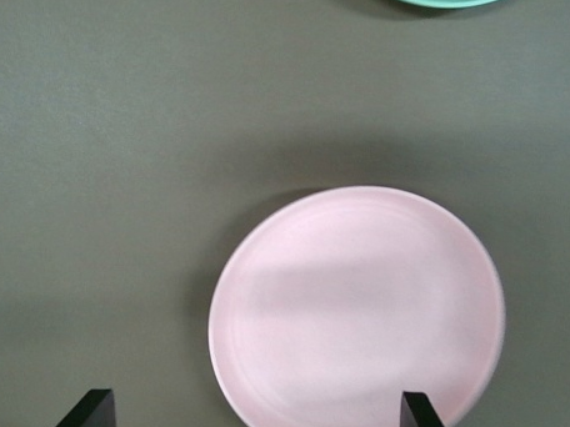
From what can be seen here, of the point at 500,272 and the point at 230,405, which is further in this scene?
the point at 500,272

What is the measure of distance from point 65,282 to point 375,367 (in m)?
0.227

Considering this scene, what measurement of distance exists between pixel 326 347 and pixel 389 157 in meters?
0.142

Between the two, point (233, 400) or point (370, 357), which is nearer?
point (233, 400)

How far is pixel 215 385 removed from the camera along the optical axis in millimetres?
345

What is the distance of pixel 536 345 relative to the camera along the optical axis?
0.375m

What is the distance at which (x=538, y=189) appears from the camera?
35.1 centimetres

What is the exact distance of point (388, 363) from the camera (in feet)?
1.168

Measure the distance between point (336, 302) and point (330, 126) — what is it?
0.123m

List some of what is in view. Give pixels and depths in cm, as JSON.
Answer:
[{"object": "pink plate", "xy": [355, 322], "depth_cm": 34.8}]

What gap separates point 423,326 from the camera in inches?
13.85

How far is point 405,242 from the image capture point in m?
0.338

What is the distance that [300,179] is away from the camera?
12.87 inches

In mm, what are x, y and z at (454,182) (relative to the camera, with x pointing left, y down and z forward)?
(-120, -21, 342)

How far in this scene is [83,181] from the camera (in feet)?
1.012

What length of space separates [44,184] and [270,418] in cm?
22.3

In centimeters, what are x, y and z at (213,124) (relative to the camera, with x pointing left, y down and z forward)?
(4.6, -5.7, 31.3)

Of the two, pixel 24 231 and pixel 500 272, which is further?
pixel 500 272
